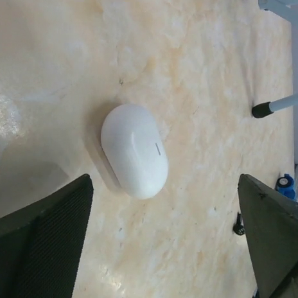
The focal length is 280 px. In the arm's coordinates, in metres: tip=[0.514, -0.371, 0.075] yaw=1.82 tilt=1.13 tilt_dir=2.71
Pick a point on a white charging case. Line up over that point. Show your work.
White charging case: pixel (134, 150)
Spot straight below the gripper: (122, 174)
Error right in the picture ≈ 0.002 m
Error up in the picture ≈ 0.015 m
Picture right, in the arm's axes = (cos(yaw), sin(yaw)) = (cos(1.82), sin(1.82)) = (-0.247, 0.969)
Picture up, in the arm's axes = (-sin(yaw), cos(yaw)) = (-0.969, -0.247)
Move = error right × picture right + error up × picture up = 0.002 × (-0.247, 0.969) + 0.015 × (-0.969, -0.247) = (-0.015, -0.002) m
Goal = tip + move = (0.514, -0.371) + (-0.015, -0.002) = (0.499, -0.373) m
Distance to move = √((-0.015)² + (-0.002)²) = 0.015 m
Lined up before the move (within 0.02 m)? 0.015 < 0.02, so yes
